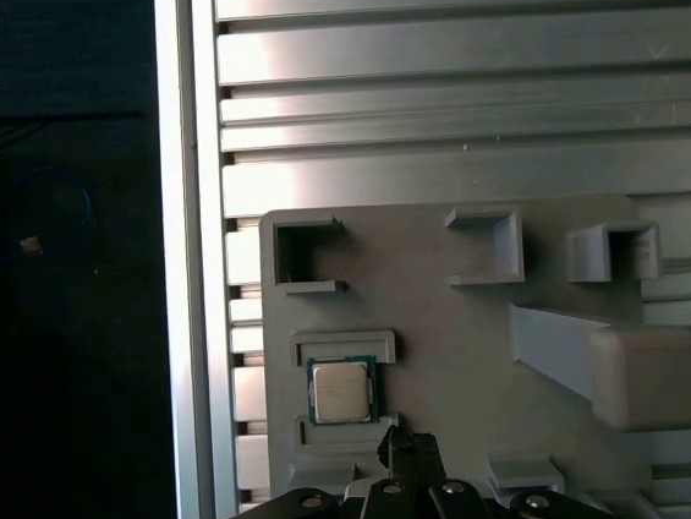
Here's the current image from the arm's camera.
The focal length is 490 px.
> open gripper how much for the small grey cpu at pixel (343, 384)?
Roughly 0.04m
